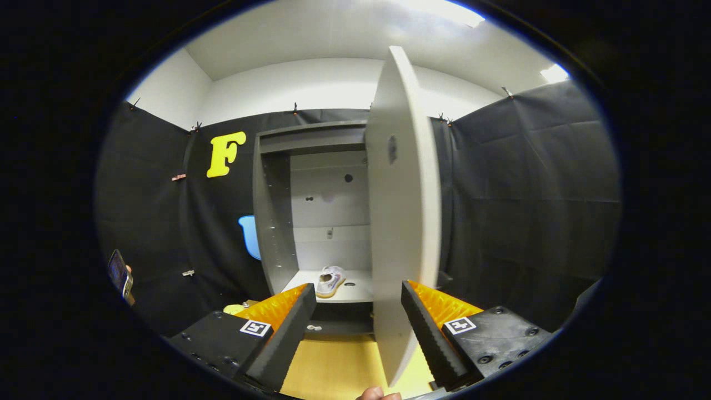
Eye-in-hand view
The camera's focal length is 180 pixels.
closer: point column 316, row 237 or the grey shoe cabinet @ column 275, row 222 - The grey shoe cabinet @ column 275, row 222
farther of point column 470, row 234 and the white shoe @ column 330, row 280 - Point column 470, row 234
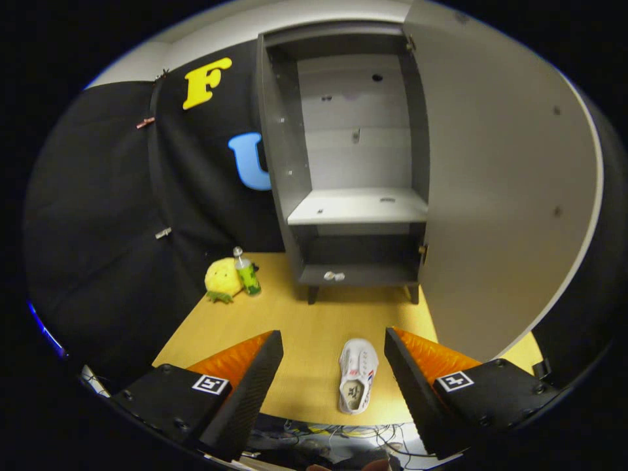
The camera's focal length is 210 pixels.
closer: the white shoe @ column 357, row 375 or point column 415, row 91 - The white shoe @ column 357, row 375
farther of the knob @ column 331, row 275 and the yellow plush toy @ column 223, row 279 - The yellow plush toy
